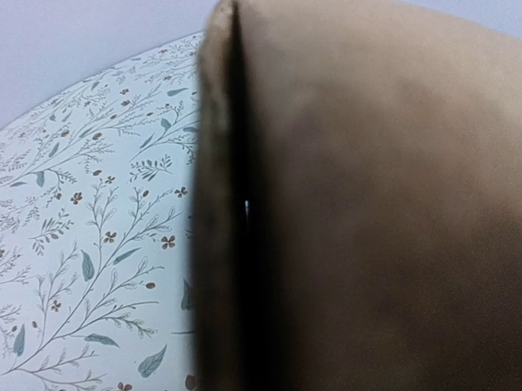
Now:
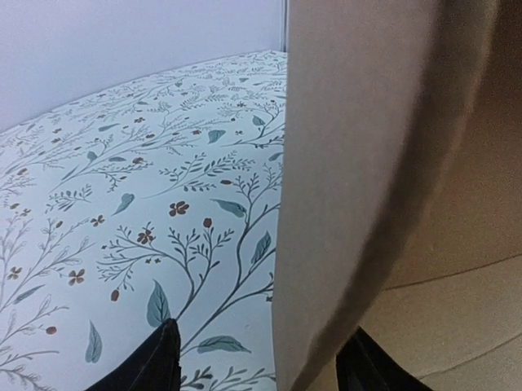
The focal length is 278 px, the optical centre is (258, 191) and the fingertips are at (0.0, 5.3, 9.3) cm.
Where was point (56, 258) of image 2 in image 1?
[148, 225]
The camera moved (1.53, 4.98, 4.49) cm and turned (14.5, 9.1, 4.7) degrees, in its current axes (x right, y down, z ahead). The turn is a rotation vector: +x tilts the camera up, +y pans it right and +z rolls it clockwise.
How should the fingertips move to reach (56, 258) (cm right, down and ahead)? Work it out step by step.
In image 1: (148, 225)
Lens distortion: too large to triangulate
Estimated depth ~ 16.4 cm
Right of the camera ~ -14.9 cm
Down from the camera ~ 4.9 cm
Offset = (right, down, depth) - fingertips = (-14.9, 4.9, 16.4) - (0.0, 5.3, 9.3) = (-14.9, -0.4, 7.1) cm
Would closing now pinch that exact spot? no
